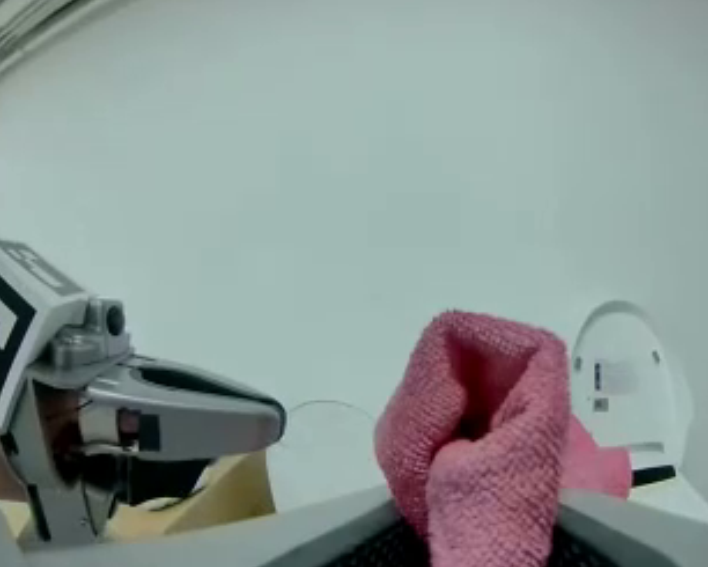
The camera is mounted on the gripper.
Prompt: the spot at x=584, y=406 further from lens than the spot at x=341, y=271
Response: no

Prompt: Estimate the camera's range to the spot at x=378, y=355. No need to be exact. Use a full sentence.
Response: Relative to the camera, the spot at x=378, y=355 sits at a depth of 108 cm.

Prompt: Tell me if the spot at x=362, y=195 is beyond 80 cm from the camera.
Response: yes

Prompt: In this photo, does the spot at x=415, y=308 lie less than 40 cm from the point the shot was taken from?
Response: no

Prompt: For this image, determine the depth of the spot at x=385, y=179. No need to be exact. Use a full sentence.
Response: In this image, the depth of the spot at x=385, y=179 is roughly 107 cm.

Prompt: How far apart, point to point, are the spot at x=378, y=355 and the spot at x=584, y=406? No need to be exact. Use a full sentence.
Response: The spot at x=584, y=406 lies at a distance from the spot at x=378, y=355 of about 65 cm.

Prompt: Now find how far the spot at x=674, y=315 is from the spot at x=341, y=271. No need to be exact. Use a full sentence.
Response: The spot at x=341, y=271 and the spot at x=674, y=315 sit about 111 cm from each other.

